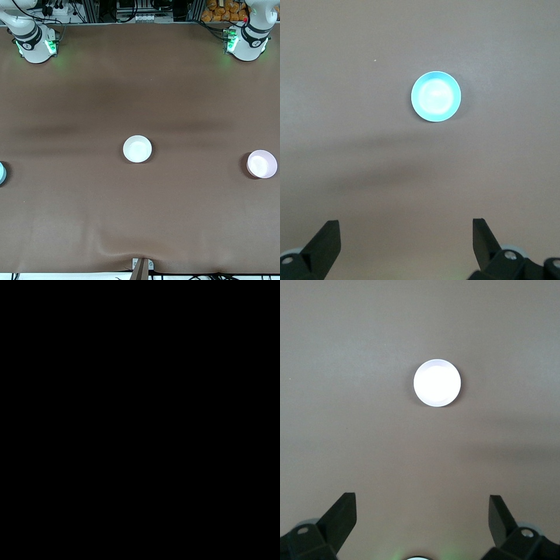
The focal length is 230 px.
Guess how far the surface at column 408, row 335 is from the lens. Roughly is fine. 60 centimetres
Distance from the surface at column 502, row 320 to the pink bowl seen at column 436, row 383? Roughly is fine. 24 centimetres
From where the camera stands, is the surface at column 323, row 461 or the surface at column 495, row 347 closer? The surface at column 495, row 347
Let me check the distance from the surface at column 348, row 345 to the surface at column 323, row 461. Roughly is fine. 34 centimetres
